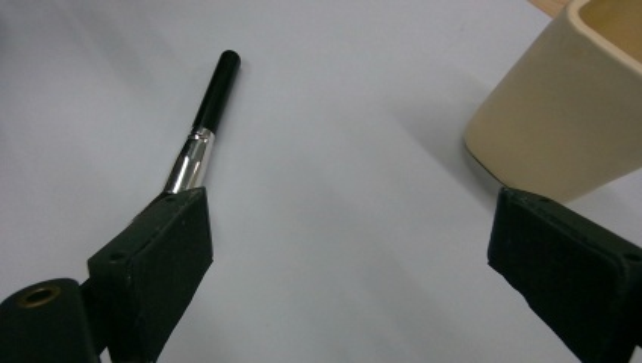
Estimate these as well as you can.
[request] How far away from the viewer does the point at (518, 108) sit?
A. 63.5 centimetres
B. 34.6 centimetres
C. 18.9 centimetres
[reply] C
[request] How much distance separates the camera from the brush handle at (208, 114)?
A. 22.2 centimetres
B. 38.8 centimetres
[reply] A
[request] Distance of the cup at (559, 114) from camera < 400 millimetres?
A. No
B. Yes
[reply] B
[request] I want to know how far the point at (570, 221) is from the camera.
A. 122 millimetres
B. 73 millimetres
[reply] B
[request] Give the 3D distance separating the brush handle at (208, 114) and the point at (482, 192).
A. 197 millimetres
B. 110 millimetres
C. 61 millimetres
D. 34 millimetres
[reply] A
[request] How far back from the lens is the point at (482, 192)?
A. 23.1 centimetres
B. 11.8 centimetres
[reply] A
